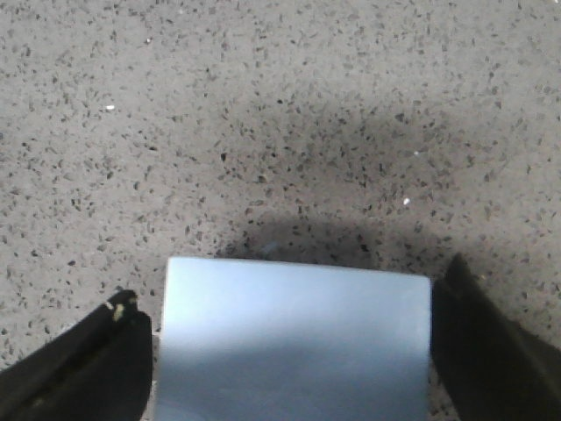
distance camera pixel (337, 360)
[1] 0.094 m
[2] 0.053 m
Answer: [1]
Tell me the distance from the viewpoint to pixel (301, 364).
[1] 0.151 m
[2] 0.094 m
Answer: [2]
what is distance of pixel (445, 373) to the camera
[1] 0.106 m
[2] 0.076 m
Answer: [1]
i need the depth for pixel (43, 315)
[1] 0.317 m
[2] 0.152 m
[3] 0.073 m
Answer: [2]
Guess how far pixel (451, 288) is from the lens.
[1] 0.107 m
[2] 0.152 m
[3] 0.054 m
[4] 0.076 m
Answer: [1]
